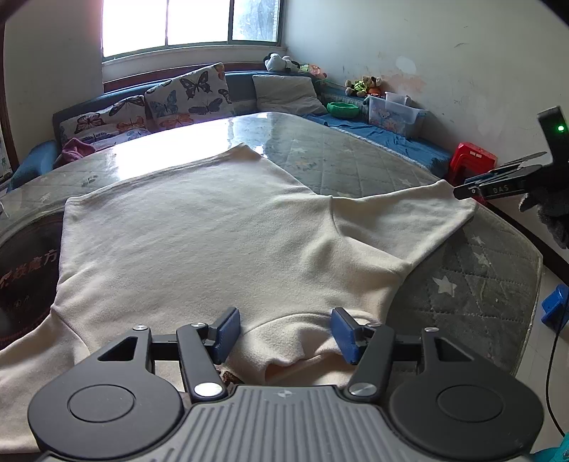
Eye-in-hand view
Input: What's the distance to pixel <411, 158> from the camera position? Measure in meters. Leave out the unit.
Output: 1.37
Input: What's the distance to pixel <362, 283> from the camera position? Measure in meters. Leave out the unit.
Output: 0.19
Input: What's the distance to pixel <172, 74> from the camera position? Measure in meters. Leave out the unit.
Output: 1.67
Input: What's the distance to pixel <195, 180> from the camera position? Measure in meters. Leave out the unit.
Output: 0.31
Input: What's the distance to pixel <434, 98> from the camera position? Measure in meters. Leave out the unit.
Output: 1.53
